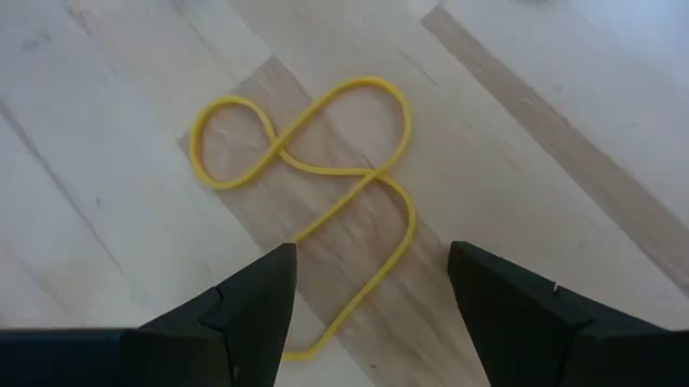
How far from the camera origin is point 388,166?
0.371 feet

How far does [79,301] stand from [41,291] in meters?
0.01

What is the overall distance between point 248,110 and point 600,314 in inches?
4.32

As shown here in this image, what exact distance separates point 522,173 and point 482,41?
0.04 metres

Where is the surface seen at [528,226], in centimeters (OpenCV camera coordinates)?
(5.7, 0.9, 10.8)

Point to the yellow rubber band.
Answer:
(325,170)

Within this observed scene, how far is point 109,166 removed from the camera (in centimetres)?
12.2

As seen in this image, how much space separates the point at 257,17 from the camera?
0.394ft

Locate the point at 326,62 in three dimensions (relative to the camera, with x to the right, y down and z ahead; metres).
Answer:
(-0.007, -0.045, 0.117)

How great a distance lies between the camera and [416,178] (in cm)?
11.2

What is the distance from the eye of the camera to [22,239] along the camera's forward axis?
4.85 inches

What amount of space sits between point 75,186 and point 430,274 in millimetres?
126

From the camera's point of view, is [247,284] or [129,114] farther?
[129,114]

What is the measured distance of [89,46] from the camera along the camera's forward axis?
0.411ft

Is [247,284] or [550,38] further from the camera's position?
[550,38]

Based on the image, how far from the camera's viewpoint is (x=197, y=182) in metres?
0.12

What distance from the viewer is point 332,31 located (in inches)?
4.62
